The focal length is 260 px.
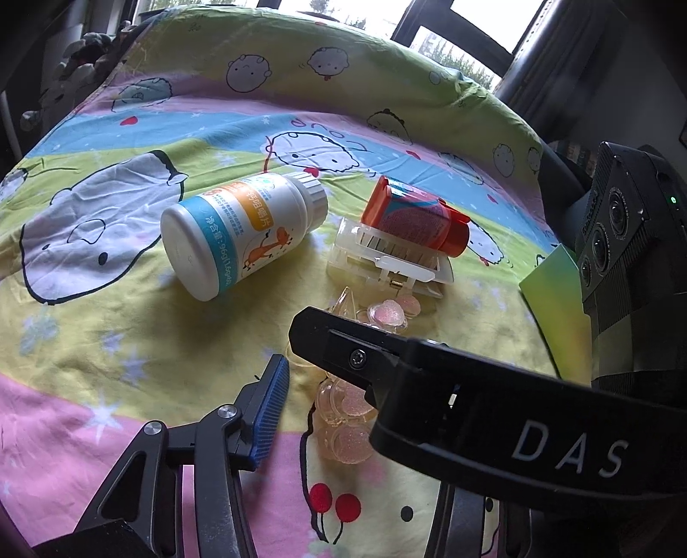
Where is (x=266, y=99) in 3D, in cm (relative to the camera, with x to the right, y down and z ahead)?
(-12.2, -31.7, 33.5)

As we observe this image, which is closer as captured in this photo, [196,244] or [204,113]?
[196,244]

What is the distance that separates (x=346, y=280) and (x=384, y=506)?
0.435 feet

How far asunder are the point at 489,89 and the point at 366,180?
1404 mm

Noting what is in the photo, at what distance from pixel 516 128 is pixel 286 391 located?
0.734 metres

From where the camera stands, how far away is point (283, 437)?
102 mm

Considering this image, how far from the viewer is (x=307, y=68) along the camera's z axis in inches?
13.22

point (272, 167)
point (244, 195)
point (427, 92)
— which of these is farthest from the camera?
point (427, 92)

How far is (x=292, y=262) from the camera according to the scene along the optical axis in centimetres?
16.3

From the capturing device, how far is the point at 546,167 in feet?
1.726

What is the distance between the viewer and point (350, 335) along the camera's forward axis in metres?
0.079

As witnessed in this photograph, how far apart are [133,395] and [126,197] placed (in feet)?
0.502

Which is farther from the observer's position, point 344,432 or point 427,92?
point 427,92

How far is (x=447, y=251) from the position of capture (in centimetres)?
19.6

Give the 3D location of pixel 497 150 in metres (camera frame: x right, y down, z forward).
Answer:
(0.364, -0.333, 0.473)

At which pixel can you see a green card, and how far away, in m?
(553, 291), 0.205 m

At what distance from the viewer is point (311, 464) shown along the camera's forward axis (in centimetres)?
9.7

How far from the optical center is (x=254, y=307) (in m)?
0.139
